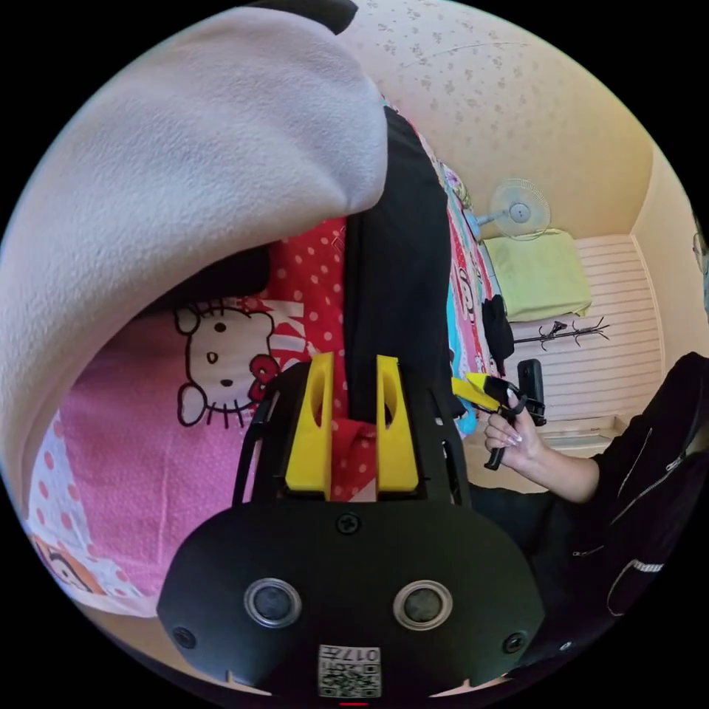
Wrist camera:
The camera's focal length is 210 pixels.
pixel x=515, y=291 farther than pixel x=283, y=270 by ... 1.63 m
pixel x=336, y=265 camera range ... 0.18 m
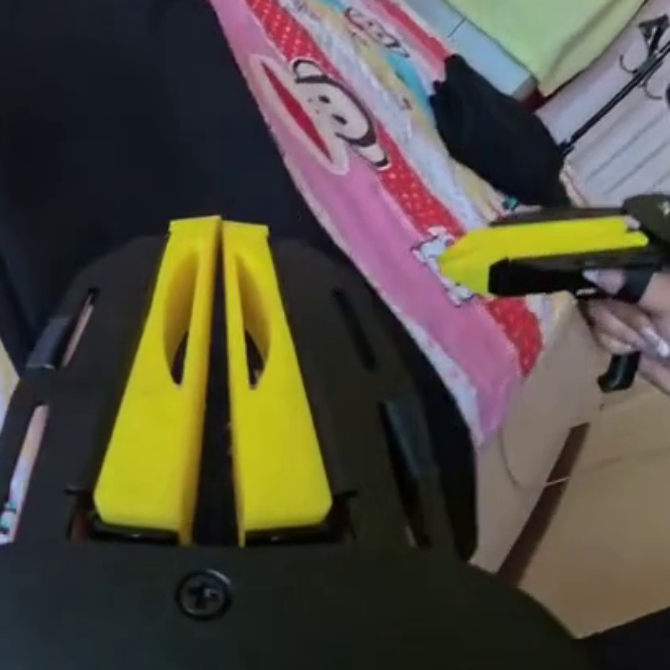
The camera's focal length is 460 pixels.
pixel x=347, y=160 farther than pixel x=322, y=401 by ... 0.43 m
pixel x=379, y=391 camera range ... 0.09 m
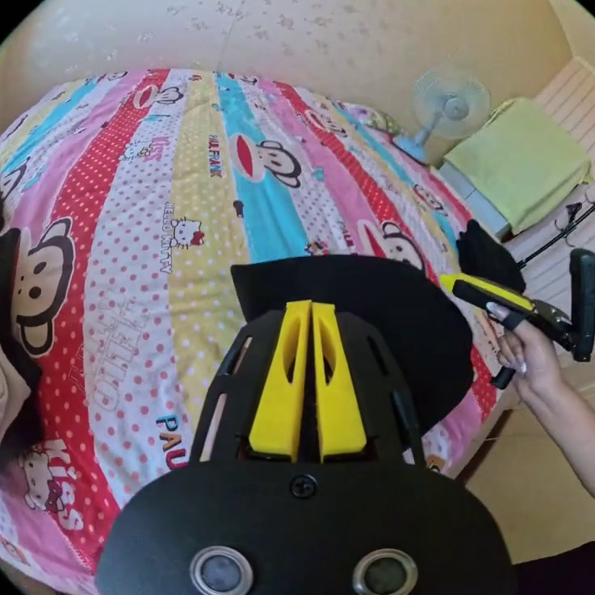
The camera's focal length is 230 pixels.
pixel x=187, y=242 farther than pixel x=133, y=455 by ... 0.14 m
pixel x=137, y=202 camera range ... 0.29 m
